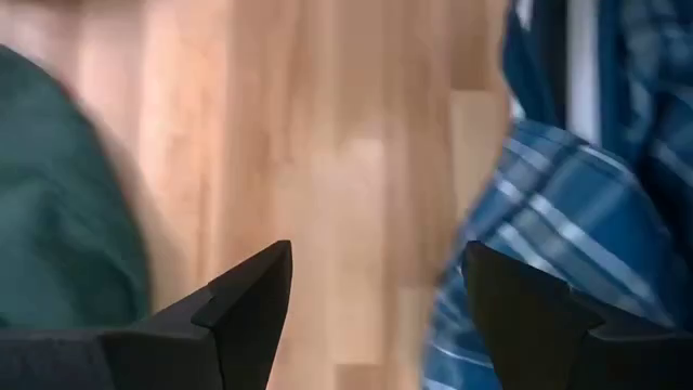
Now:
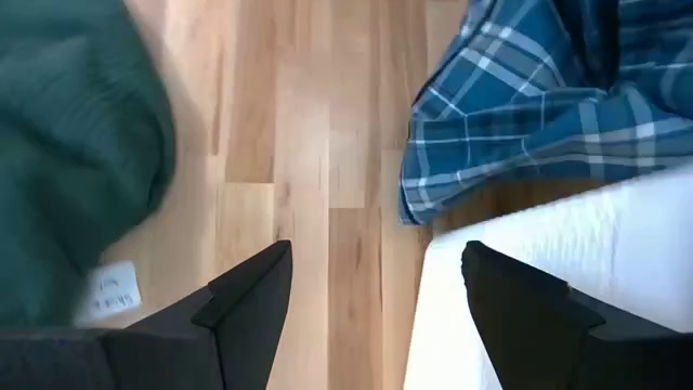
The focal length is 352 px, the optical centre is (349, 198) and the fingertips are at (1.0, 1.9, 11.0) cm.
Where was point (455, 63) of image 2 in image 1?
[497, 246]
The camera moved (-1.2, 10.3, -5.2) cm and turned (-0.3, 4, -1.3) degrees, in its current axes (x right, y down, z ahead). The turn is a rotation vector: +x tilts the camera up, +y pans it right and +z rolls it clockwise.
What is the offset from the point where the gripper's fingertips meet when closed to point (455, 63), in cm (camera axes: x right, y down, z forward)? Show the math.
Same point in image 1: (497, 246)
Lens distortion: small
With the camera's turn undone = (497, 246) rotated by (0.3, -4, 1.3) degrees = (468, 246)
Parallax in y = 246 - 63 = 183 px
Pixels from centre = 246 - 198 = 48 px
Depth = (focal length · move down - pixels from centre · move ahead) / parallax = (352 · 10.3 - 48 · (-5.2)) / 183 = (3625.6 - (-249.6)) / 183 = 3875.2 / 183 = 21.2 cm
Right of the camera = (x - centre x) · depth / focal length = (455 - 349) · 21.2 / 352 = 6.4 cm
Down from the camera = (y - centre y) · depth / focal length = (63 - 198) · 21.2 / 352 = -8.1 cm
From the fingertips = (right, down, depth) - fingertips = (6.4, -8.1, 21.2) - (1.0, 1.9, 11.0) = (5.4, -10.0, 10.2) cm
Between the fingers? no
